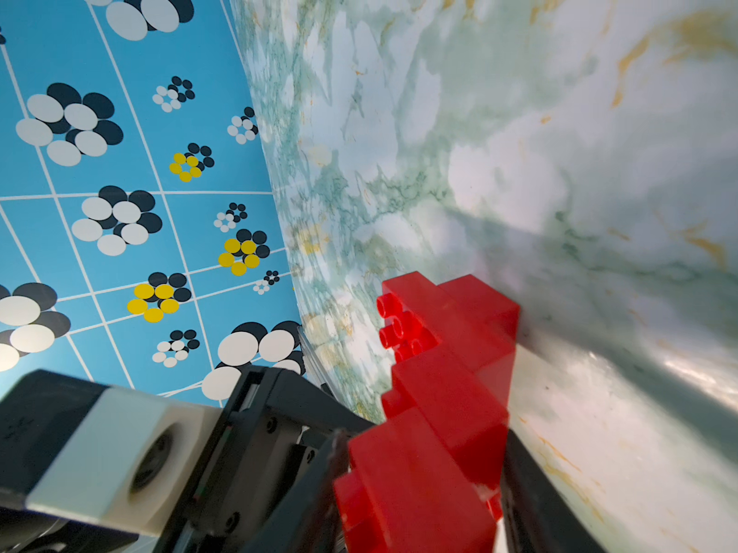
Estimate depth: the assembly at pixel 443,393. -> roughly 8.1 cm
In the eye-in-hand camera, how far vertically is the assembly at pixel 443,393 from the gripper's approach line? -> up by 2.5 cm
